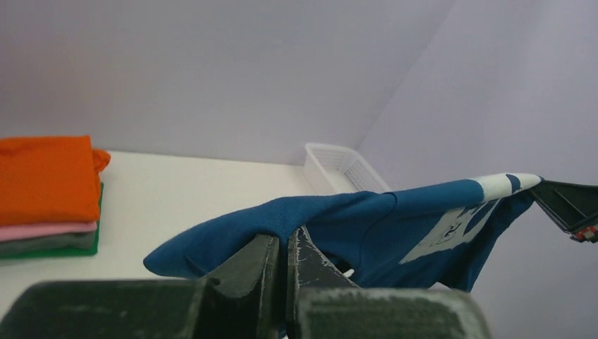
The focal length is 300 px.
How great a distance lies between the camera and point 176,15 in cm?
60.4

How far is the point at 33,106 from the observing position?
1.993ft

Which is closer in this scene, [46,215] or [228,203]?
[46,215]

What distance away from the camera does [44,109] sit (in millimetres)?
619

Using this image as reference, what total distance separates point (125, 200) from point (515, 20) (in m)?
1.059

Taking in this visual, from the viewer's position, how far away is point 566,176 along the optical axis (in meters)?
0.693

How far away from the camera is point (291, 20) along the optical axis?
28.12 inches

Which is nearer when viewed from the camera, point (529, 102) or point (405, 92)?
point (529, 102)

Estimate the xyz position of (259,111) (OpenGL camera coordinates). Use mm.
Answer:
(-125, 171, -863)

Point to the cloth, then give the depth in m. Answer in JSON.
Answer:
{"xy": [317, 215], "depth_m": 0.139}

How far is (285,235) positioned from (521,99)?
89.1 centimetres

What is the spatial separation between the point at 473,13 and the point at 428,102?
276 mm

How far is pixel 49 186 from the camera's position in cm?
49.0

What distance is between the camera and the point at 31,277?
1.510 ft

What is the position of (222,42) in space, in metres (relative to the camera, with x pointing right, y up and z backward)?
(-0.184, 0.293, -0.683)

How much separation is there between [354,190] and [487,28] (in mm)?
644

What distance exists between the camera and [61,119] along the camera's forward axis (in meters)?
0.647

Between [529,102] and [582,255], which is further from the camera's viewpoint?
[529,102]
